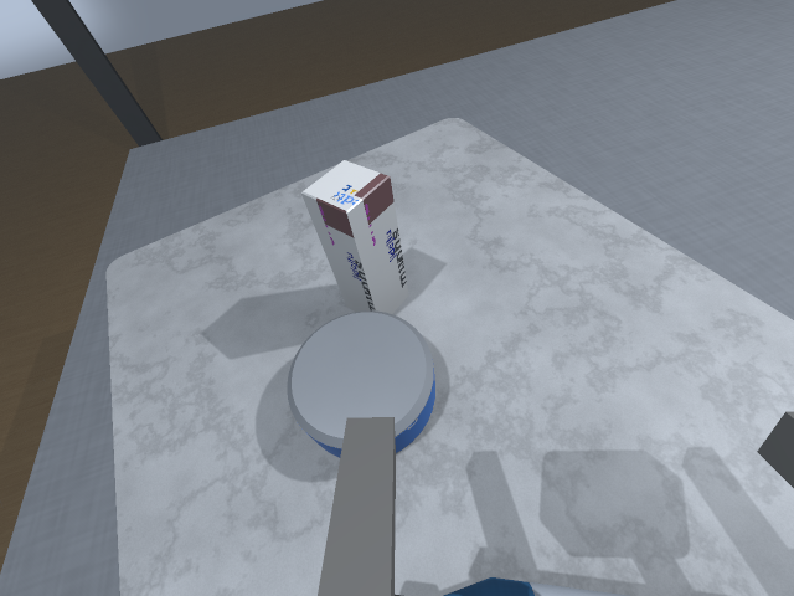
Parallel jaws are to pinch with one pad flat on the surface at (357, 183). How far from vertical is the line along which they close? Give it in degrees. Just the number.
0
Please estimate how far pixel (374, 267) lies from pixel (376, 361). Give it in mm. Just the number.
56
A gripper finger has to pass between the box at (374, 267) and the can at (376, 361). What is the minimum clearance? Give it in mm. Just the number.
6
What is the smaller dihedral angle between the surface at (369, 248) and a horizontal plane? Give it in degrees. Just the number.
90
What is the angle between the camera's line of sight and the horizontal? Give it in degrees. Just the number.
52
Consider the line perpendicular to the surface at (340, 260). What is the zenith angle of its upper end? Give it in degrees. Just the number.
90
